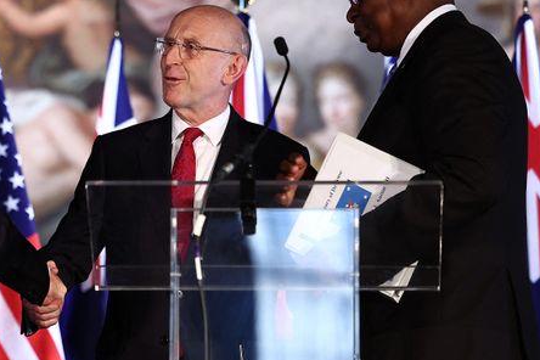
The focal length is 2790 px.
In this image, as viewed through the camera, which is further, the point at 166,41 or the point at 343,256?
the point at 166,41

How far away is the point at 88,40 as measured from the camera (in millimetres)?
11399

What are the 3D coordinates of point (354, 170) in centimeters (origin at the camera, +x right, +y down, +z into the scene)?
(17, -2, 555)

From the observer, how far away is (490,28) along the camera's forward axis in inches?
445

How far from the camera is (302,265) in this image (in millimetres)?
5277

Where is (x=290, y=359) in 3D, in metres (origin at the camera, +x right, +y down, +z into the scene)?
(0.04, 0.34, 5.23)

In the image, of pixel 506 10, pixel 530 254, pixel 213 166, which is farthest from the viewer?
pixel 506 10

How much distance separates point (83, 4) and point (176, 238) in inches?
246

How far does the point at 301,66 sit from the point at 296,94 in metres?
0.12

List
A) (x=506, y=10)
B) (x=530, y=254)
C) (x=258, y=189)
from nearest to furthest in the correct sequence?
(x=258, y=189) → (x=530, y=254) → (x=506, y=10)

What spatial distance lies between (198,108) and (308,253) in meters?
2.38

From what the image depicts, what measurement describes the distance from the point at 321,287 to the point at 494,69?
112cm

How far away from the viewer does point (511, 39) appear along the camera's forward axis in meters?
11.2

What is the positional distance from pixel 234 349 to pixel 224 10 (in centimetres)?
259

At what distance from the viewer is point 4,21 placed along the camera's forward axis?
1142 cm

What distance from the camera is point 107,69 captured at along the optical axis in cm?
1010

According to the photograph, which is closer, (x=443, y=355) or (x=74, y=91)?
(x=443, y=355)

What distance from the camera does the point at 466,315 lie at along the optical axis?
19.7 ft

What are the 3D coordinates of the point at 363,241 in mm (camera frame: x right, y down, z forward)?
(184, 122, 5537)

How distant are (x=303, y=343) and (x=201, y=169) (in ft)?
7.55

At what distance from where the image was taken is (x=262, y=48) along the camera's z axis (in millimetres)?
11277

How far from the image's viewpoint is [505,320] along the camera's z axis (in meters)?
6.07

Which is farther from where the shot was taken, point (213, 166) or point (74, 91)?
point (74, 91)
